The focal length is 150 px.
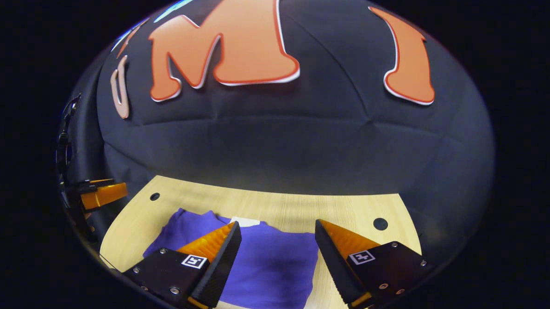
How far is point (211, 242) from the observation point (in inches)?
3.57

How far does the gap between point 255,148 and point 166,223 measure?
0.406 metres

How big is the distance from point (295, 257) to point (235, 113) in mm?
393

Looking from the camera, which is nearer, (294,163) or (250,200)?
(294,163)

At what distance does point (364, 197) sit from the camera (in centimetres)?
43.9

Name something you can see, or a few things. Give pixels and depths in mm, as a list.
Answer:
- garment [266, 264]: 249 mm
- small white tag [246, 221]: 374 mm

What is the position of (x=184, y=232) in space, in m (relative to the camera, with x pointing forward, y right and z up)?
(0.310, -0.261, -0.250)

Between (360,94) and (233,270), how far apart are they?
0.501 metres

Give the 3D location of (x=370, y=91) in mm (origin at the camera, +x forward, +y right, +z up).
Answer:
(223, 186, 142)

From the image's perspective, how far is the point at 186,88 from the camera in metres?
0.261

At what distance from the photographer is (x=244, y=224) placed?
0.364 metres

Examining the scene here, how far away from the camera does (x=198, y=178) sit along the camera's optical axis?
0.511 meters

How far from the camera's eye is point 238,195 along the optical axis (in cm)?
48.4

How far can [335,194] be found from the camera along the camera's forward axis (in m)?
0.463

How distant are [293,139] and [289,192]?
0.776 feet

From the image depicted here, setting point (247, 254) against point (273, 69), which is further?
point (247, 254)

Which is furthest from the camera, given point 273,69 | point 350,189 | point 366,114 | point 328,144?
point 350,189

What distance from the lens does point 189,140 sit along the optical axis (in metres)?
0.375
